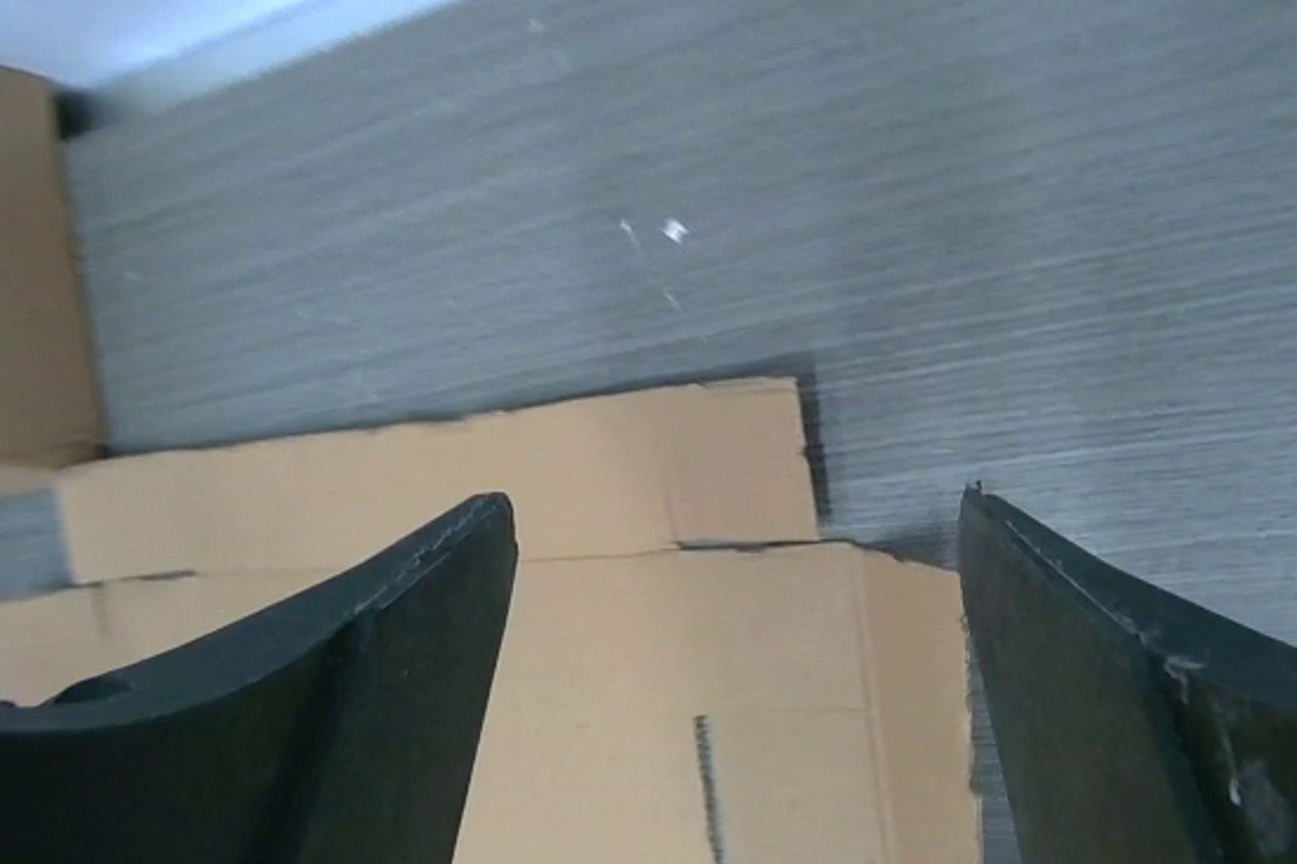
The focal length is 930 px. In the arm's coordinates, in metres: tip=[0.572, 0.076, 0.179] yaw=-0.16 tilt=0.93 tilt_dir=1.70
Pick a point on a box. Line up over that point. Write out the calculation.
Box: at (50, 403)
Spot straight below the gripper: (914, 451)
Error right in the image ≈ -0.394 m
Error up in the image ≈ 0.015 m
Image right, in the arm's axes = (cos(yaw), sin(yaw)) = (cos(-0.16), sin(-0.16)) = (0.987, -0.159)
Image up, in the arm's axes = (-sin(yaw), cos(yaw)) = (0.159, 0.987)
Move = error right × image right + error up × image up = -0.394 × (0.987, -0.159) + 0.015 × (0.159, 0.987) = (-0.386, 0.077) m
New position = tip + move = (0.572, 0.076) + (-0.386, 0.077) = (0.186, 0.153) m
Distance to move = √((-0.386)² + 0.077²) = 0.394 m
Lined up to begin with (within 0.02 m)? 0.394 ≥ 0.02, so no
